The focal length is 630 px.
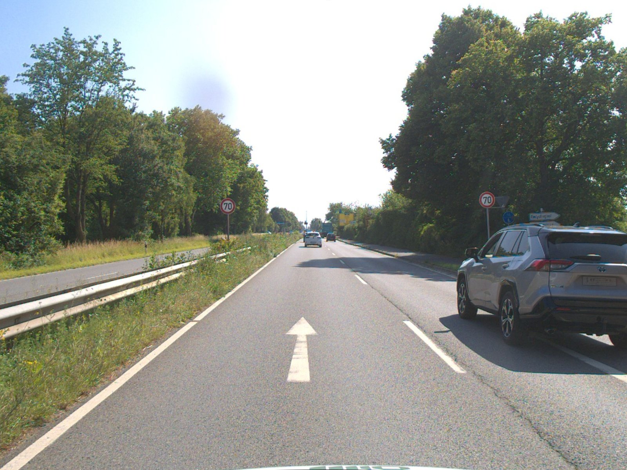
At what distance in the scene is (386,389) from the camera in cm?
632

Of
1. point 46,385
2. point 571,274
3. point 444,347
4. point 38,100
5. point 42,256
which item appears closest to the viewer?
point 46,385

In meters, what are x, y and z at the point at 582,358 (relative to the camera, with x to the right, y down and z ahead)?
(3.43, 1.50, 8.00)

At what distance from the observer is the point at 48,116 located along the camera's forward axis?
41111mm

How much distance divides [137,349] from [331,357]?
2.38 m

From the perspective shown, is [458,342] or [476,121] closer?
[458,342]

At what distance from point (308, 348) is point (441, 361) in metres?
1.86

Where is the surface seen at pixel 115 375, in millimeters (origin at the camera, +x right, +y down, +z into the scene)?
(-2122, 1431, 6820)

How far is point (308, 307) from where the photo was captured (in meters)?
13.2

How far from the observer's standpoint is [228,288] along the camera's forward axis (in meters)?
14.7

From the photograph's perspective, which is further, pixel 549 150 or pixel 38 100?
pixel 38 100

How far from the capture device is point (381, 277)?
73.4ft

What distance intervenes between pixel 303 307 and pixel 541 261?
605 centimetres

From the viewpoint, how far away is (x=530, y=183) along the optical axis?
3173 centimetres

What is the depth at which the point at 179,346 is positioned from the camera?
8676mm

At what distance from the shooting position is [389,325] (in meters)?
10.5

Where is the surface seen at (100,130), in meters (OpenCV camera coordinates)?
(-14.88, -6.99, 44.54)

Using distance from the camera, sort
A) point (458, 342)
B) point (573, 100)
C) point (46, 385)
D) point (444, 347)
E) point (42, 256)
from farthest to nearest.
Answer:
point (42, 256) > point (573, 100) > point (458, 342) > point (444, 347) > point (46, 385)

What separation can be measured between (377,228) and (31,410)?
75.4m

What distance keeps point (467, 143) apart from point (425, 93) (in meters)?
3.98

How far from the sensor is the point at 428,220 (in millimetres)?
50673

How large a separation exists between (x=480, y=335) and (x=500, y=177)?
80.2 ft

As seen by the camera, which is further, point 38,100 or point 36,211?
point 38,100
